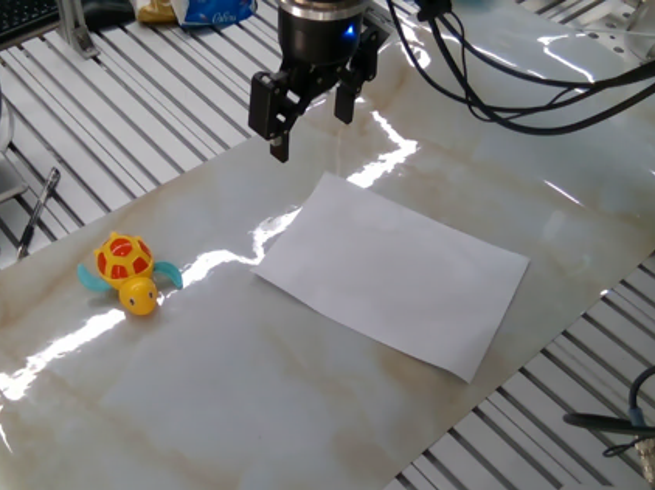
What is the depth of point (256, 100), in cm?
66.0
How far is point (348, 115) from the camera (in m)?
0.756
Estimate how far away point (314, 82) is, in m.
0.664
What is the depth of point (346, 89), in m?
0.737
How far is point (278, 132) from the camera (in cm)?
69.5
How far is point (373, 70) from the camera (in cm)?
72.9
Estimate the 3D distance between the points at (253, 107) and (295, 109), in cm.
3.9
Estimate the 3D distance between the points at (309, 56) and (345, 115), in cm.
13.4
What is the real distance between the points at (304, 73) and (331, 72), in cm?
3.7
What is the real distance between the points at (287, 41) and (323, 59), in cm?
3.6
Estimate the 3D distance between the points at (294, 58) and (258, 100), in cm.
5.0
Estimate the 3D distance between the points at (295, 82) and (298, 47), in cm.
3.8
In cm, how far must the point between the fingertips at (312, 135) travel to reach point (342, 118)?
4.2
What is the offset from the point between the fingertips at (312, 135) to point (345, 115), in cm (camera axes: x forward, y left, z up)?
1.0, -3.5, 2.3
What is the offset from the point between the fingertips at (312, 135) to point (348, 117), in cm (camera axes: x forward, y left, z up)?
0.8, -3.8, 2.1
